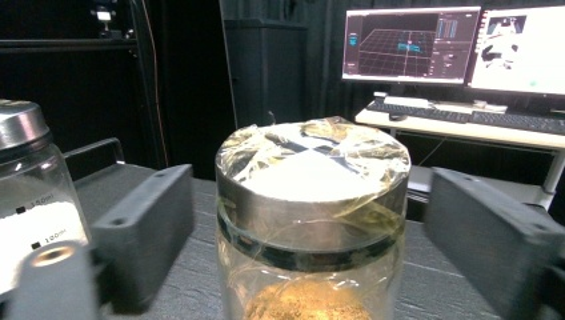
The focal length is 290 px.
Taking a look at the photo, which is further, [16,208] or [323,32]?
[323,32]

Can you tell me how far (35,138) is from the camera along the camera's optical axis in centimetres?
15.1

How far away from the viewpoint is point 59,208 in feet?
0.54

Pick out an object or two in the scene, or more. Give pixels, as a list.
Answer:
- brown jar [313,220]

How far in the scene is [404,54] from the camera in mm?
1644

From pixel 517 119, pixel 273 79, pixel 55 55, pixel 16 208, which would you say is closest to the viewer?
pixel 16 208

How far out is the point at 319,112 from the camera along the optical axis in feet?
7.17

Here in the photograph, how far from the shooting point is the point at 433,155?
172.7 centimetres

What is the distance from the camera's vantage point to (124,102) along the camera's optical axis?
1348 millimetres

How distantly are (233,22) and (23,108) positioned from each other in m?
1.56

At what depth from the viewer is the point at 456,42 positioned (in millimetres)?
1530

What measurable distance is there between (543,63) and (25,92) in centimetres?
214.9

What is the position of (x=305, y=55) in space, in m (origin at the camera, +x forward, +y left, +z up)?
(2.045, -0.168, 0.738)

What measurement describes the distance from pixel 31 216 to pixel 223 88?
1068 mm

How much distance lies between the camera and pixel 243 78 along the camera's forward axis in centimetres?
163.3

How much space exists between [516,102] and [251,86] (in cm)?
143.2

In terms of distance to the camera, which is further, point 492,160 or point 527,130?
point 492,160

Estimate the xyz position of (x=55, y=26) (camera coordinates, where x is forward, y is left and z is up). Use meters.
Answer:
(1.052, 0.829, 0.489)
